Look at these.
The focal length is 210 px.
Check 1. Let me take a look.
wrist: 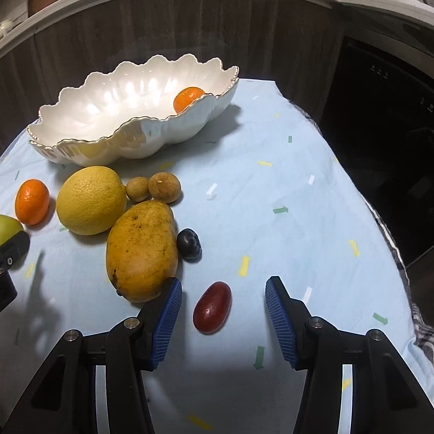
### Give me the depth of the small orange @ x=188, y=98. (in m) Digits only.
0.218

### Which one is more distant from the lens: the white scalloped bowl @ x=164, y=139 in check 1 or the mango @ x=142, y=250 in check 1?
white scalloped bowl

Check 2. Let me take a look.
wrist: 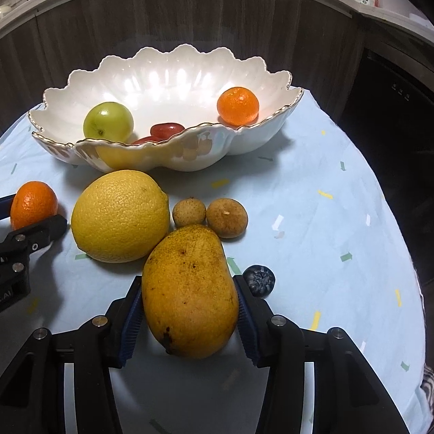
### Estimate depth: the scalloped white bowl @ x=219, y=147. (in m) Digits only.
0.121

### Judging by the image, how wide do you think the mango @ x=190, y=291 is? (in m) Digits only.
0.044

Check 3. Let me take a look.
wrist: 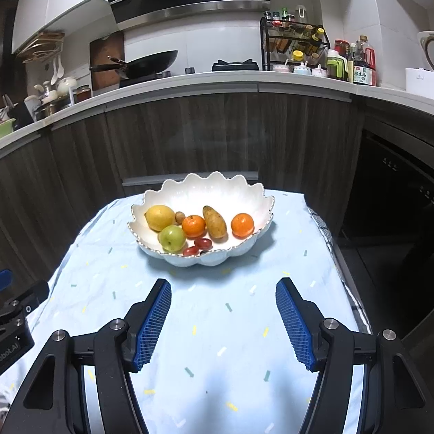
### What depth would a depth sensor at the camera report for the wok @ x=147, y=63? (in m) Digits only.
0.706

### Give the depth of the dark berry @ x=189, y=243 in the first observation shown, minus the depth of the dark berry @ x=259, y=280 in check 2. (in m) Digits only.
0.026

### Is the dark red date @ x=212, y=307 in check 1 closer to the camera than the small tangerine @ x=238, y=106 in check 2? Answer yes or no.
yes

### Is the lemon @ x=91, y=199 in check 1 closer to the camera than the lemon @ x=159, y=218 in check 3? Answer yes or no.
yes

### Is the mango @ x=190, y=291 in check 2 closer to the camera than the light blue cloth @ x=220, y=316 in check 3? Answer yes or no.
yes

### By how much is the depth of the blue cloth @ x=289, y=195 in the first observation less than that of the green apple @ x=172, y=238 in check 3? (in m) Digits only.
0.184

